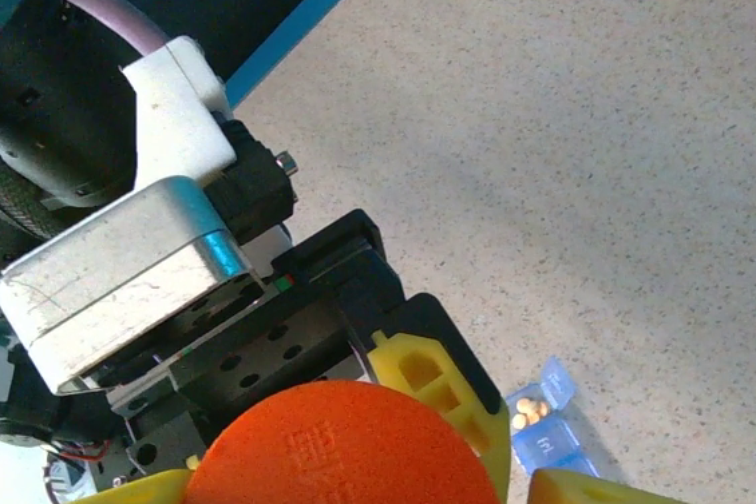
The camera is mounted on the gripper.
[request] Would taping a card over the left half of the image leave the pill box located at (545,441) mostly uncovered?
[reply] yes
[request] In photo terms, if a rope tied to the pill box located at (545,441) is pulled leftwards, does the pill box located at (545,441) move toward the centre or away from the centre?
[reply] toward the centre
